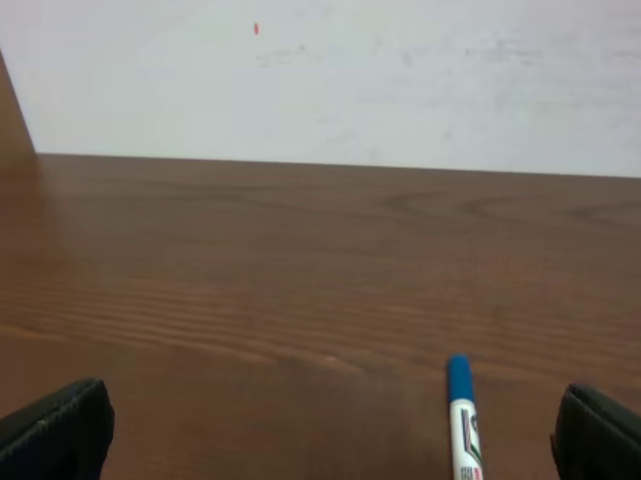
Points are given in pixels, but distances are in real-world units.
| the spot at x=93, y=336 / the spot at x=440, y=452 distance | 264 mm. |
| 3D distance between the spot at x=334, y=141 and the spot at x=446, y=204 | 177 mm. |
| estimated depth of the spot at x=93, y=336 | 365 mm. |
| closer: the spot at x=446, y=204 or the spot at x=334, y=141 | The spot at x=446, y=204. |
| sensor-to-spot at x=140, y=165 distance | 669 mm. |
